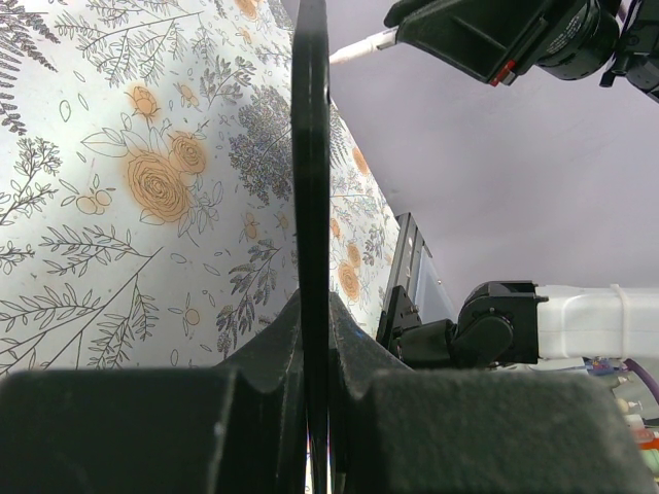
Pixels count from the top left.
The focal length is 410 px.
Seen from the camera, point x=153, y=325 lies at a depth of 7.8 inches.
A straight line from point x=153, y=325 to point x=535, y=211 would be 23.3 inches long.
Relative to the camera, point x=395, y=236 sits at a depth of 22.8 inches.
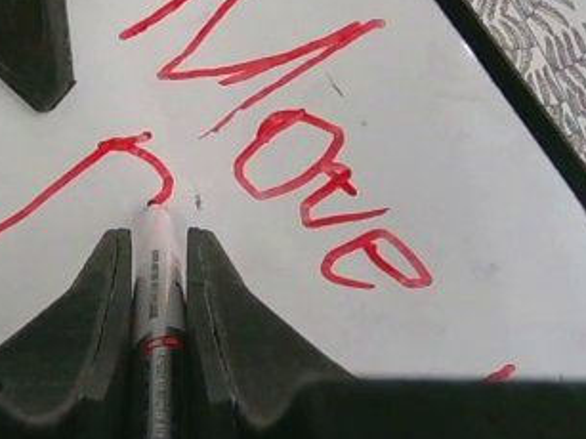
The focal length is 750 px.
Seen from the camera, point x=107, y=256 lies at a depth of 4.9 inches.
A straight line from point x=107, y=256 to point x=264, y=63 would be 3.0 inches long.
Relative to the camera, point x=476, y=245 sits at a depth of 7.5 inches.
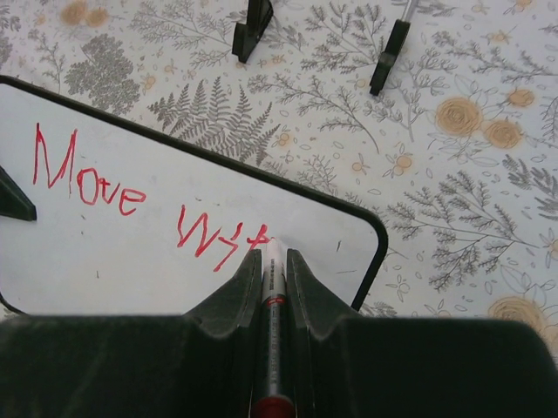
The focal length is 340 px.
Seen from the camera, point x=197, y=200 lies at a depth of 8.8 inches.
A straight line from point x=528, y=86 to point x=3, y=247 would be 19.0 inches long.
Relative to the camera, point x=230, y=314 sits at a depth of 3.3 inches.
